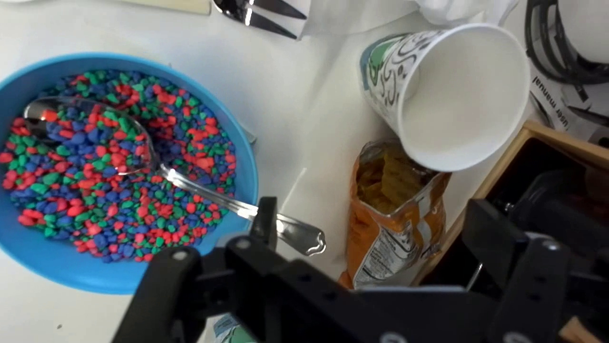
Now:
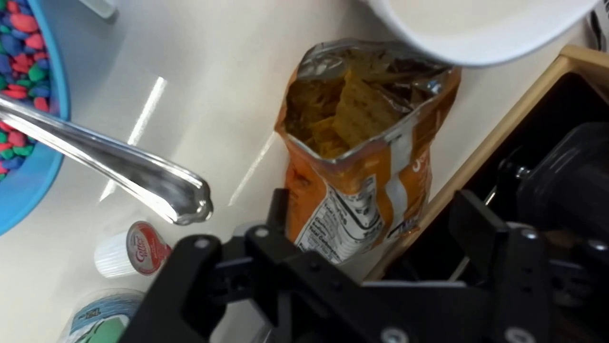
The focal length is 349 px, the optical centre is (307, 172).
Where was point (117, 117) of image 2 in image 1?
hidden
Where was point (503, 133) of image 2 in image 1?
[493, 180]
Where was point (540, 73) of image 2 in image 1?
[512, 139]
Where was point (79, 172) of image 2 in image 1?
hidden
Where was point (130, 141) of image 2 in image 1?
hidden
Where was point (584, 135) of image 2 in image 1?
[547, 179]
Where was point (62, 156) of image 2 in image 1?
[249, 223]
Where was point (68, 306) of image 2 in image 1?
hidden
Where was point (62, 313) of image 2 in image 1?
hidden
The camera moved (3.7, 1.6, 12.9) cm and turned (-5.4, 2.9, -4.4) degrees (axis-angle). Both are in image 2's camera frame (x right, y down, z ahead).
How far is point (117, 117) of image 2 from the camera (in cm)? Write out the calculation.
Same point in image 1: hidden, so can't triangulate
Estimated depth ≈ 20.2 cm
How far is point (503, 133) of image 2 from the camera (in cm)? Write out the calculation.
Same point in image 1: (493, 180)
Lens distortion: small
Corrected for the turn = (493, 180) rotated by (5.4, -2.9, 4.4) degrees = (471, 161)
Shift in x = 471 − 503 = -32 px
Pixels from centre = 471 − 307 = 164 px
Depth = (focal length × move right − pixels from centre × move ahead) / shift = (349 × 3.7 − 164 × 12.9) / (-32) = (1291.3 − 2115.6) / (-32) = -824.3 / (-32) = 25.8 cm
